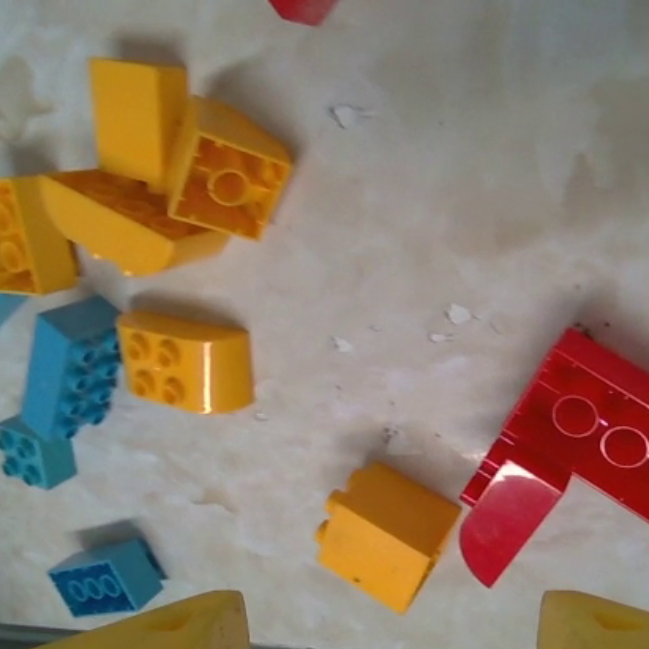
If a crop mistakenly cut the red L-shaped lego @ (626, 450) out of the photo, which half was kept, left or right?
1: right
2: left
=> 2
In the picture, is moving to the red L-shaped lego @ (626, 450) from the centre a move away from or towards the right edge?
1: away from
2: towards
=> 2
